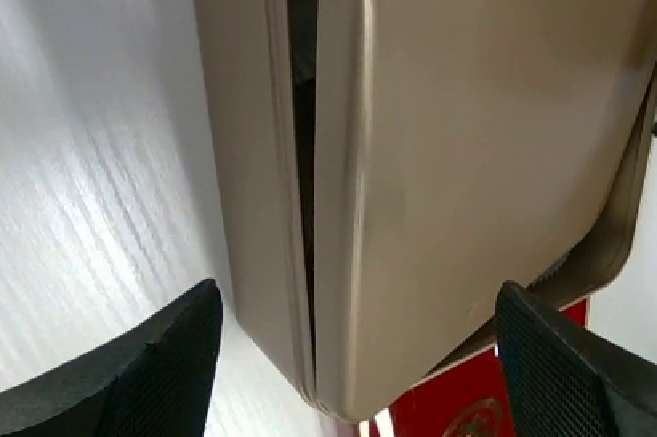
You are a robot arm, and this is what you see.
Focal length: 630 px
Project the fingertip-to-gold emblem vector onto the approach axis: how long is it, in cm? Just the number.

6.5

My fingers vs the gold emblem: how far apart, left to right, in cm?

6.6 to the right

